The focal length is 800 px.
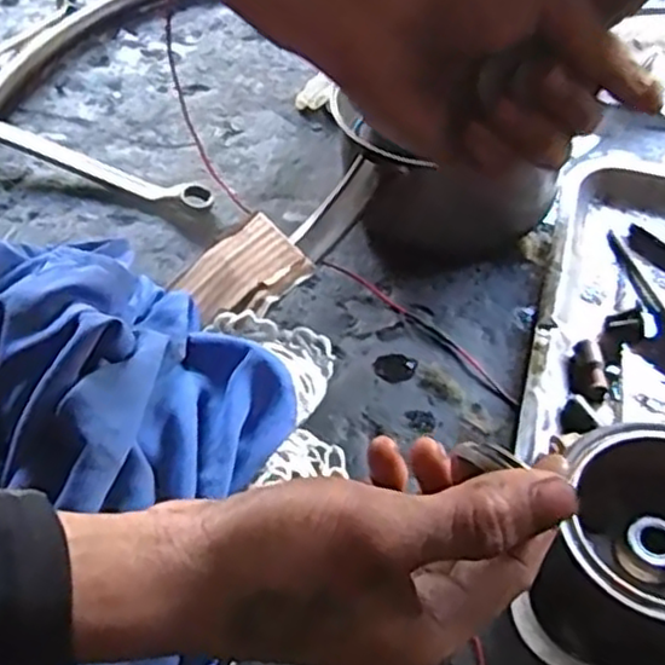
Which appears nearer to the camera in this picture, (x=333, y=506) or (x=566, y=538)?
(x=333, y=506)

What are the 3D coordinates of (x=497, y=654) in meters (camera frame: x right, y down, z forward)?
(0.078, 0.153, 0.373)

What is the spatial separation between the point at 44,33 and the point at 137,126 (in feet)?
0.635

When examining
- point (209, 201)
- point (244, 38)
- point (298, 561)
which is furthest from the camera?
point (244, 38)

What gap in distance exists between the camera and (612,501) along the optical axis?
16.25 inches

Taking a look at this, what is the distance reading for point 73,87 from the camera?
2.378ft

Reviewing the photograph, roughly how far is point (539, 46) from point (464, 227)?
24.3cm

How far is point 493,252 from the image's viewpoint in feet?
1.830

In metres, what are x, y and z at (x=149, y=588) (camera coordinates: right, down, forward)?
(-0.049, 0.069, 0.215)

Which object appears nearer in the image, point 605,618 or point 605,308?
point 605,618

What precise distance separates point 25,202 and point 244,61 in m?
0.260

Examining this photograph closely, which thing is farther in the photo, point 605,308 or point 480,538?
point 605,308

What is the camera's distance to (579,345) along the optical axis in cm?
48.8

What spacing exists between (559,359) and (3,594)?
14.18 inches

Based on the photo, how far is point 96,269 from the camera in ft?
1.404

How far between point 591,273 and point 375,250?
0.150 m

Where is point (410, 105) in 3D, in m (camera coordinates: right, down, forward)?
(0.030, -0.086, 0.303)

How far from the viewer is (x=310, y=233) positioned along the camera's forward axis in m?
0.492

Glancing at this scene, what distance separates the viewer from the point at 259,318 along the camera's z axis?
0.458m

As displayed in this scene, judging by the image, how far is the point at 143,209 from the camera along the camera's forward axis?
60.5cm

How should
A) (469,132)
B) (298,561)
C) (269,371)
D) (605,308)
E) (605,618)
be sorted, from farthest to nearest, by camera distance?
(605,308)
(269,371)
(605,618)
(469,132)
(298,561)

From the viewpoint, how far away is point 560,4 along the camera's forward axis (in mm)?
291

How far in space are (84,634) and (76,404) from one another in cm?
16.8
